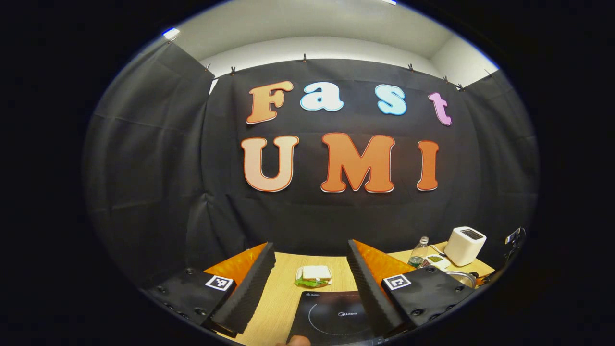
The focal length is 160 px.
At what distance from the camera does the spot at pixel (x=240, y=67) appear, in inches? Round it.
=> Approximately 33 in
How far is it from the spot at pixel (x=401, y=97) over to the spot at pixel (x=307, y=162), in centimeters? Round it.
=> Approximately 64 cm
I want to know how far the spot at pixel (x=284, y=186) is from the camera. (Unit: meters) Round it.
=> Approximately 0.71 m
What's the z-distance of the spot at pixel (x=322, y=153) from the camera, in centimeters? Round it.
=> Approximately 67 cm
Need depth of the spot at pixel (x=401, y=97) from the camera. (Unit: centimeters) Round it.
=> Approximately 60 cm
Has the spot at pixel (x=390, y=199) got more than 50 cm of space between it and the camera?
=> Yes
